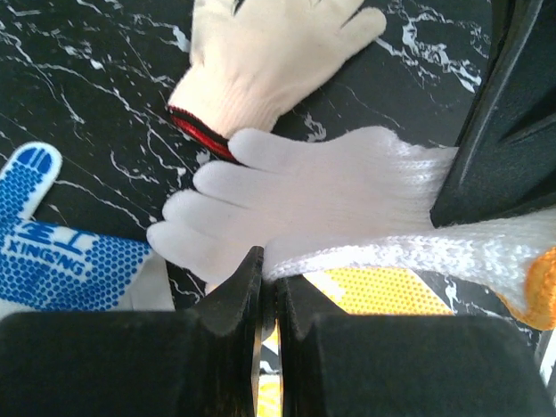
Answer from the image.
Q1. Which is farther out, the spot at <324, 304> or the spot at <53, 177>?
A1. The spot at <53, 177> lies farther out.

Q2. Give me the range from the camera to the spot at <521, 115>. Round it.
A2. It's 4 inches away.

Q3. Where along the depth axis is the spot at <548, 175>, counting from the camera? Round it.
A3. The depth is 4 inches.

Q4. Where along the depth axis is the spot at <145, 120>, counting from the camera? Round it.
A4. Approximately 10 inches.

